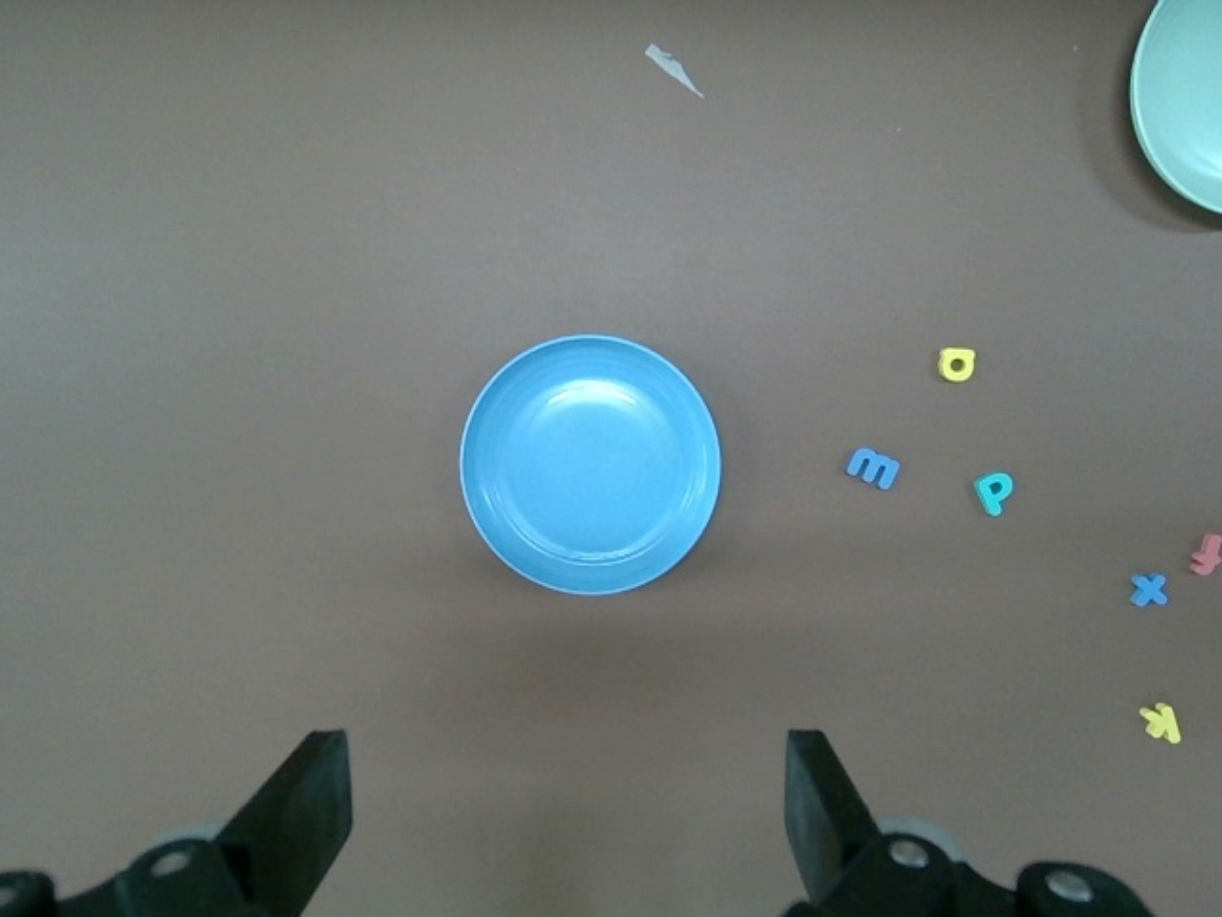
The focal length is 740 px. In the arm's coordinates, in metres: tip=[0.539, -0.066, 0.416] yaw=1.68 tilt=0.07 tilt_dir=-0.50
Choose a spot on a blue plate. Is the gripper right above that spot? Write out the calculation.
Blue plate: pixel (592, 453)
Where the gripper would land: (625, 469)
Gap right in the image ≈ -0.025 m
Gap up in the image ≈ 0.012 m
Image right, in the arm's axes = (cos(yaw), sin(yaw)) = (cos(1.68), sin(1.68)) = (-0.109, 0.994)
Image up, in the arm's axes = (-sin(yaw), cos(yaw)) = (-0.994, -0.109)
Move = gap right × image right + gap up × image up = -0.025 × (-0.109, 0.994) + 0.012 × (-0.994, -0.109) = (-0.009, -0.026) m
Goal = tip + move = (0.539, -0.066) + (-0.009, -0.026) = (0.530, -0.092) m
Distance to move = √((-0.009)² + (-0.026)²) = 0.028 m
Lined up (within 0.02 m)? 0.028 ≥ 0.02, so no
